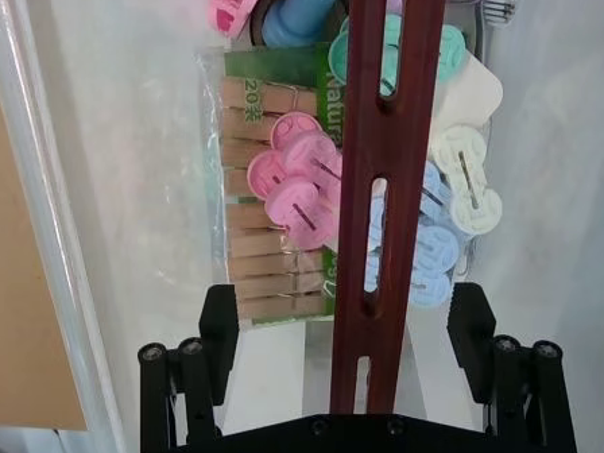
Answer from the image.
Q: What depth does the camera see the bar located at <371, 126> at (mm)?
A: 106
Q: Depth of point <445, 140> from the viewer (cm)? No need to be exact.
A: 24
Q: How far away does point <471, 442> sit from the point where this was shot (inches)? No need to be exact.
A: 5
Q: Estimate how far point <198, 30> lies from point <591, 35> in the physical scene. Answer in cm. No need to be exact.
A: 18
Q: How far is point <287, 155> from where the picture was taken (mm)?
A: 224
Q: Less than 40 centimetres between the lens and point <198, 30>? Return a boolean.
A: true
